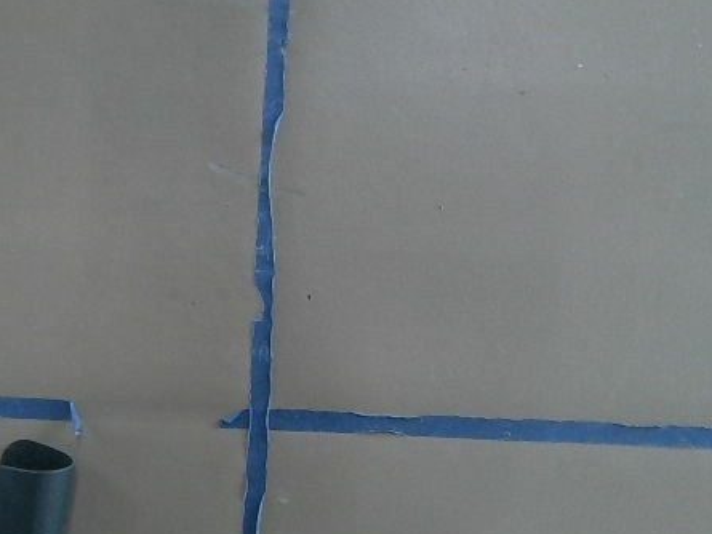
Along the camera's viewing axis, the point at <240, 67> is 35.6 cm out.
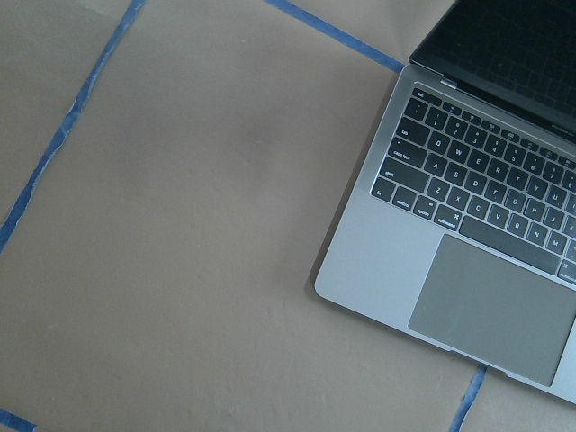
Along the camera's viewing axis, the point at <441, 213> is 35.5 cm out.
